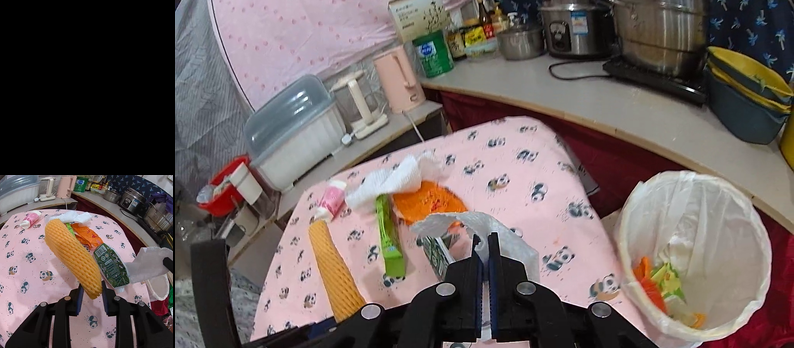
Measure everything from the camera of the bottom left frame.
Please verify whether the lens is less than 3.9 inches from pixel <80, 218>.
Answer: no
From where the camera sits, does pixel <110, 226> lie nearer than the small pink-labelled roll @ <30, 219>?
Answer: no
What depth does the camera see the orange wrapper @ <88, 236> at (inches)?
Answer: roughly 10.2 inches
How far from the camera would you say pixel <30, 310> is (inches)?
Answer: roughly 5.3 inches
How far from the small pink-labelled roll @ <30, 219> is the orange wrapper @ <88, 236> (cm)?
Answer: roughly 24.8 centimeters
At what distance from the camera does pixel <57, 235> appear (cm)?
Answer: roughly 11.0 centimeters
